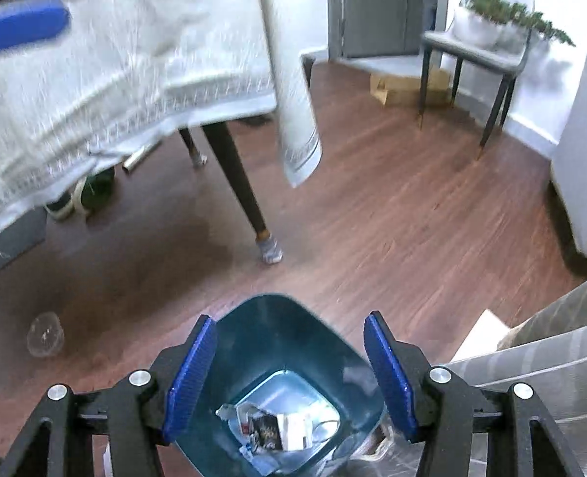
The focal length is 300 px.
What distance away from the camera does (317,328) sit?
0.366m

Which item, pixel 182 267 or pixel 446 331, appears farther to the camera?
pixel 182 267

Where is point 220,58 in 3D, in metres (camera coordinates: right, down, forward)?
(-0.089, -0.219, 0.310)

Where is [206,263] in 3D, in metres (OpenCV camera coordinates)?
(-0.228, 0.065, 0.769)

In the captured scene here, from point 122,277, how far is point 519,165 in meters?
1.562

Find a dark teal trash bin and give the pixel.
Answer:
[319, 349]

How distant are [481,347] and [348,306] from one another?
0.341 metres

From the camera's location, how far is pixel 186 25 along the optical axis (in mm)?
270

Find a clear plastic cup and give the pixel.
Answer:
(44, 334)

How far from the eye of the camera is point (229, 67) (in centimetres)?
32.1

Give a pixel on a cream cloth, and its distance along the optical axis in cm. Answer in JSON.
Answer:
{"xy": [94, 55], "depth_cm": 22.6}

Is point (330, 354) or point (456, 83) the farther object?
point (456, 83)

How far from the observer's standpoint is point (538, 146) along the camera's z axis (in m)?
1.085

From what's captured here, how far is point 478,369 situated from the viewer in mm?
195

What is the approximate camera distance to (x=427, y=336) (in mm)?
603

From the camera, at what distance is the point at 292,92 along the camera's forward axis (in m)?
0.387

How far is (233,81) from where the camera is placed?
334mm

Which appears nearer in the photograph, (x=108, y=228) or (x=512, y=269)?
(x=512, y=269)

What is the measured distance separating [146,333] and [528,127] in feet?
5.829

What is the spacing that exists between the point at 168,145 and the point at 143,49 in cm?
103.4
